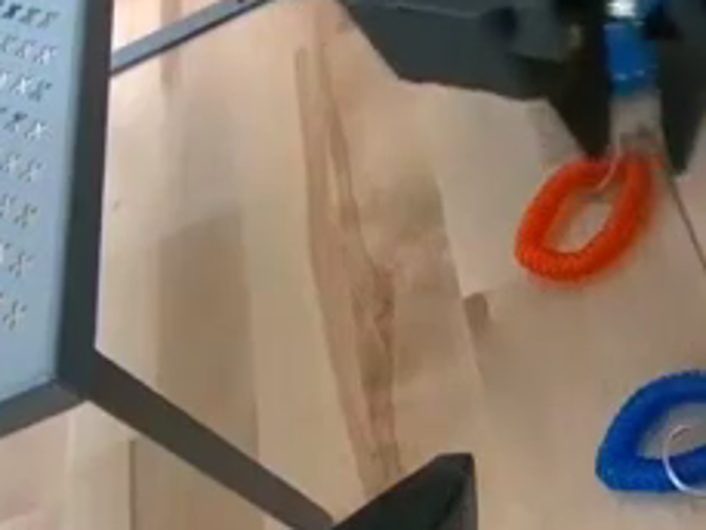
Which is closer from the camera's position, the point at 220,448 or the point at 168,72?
the point at 220,448

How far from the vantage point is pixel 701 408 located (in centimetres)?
29.7

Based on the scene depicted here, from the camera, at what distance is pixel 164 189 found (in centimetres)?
48.7

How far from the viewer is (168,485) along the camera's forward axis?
0.390 meters

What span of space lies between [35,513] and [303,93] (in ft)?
0.694

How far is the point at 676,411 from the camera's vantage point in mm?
300

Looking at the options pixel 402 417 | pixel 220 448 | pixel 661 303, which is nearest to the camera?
pixel 220 448

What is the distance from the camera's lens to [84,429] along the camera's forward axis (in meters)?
0.426

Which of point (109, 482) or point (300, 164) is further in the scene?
point (300, 164)

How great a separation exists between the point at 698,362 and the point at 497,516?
0.081 metres

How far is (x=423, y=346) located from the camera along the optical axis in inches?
14.35

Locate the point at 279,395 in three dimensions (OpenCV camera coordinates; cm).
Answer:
(-2.6, 5.0, 38.6)

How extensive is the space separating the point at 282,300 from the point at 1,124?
0.137 m

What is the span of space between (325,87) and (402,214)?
96 millimetres

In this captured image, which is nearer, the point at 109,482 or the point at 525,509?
the point at 525,509

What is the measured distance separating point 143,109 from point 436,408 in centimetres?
25.8

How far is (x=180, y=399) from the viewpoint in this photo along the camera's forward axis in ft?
1.347

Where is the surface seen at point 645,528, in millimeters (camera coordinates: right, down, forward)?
(87, 79, 286)

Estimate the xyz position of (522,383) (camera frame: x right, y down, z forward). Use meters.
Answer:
(0.058, 0.040, 0.335)

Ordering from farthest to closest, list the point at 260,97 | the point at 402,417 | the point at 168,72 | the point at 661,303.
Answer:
the point at 168,72 → the point at 260,97 → the point at 402,417 → the point at 661,303

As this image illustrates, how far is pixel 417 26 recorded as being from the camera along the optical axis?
0.213 metres

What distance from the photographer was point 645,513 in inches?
11.37

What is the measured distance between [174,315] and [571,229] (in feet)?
0.572
